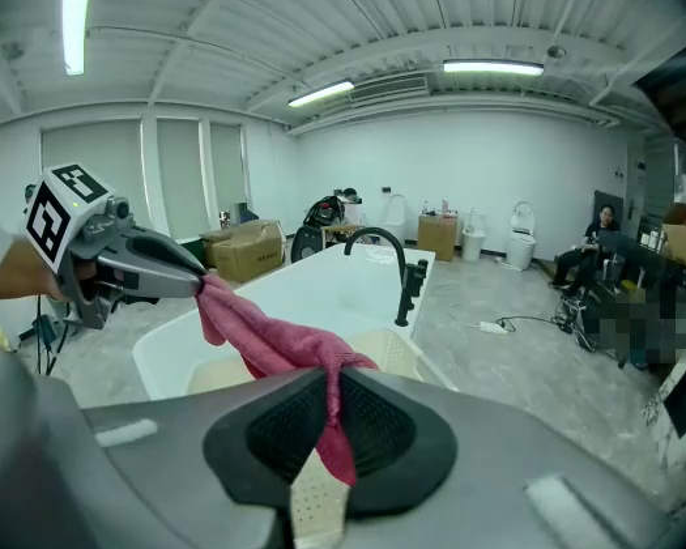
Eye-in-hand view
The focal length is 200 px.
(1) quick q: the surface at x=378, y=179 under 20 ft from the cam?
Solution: Yes
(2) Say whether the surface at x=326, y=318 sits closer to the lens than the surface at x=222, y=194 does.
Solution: Yes
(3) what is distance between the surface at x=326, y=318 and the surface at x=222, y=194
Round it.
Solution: Around 12 ft
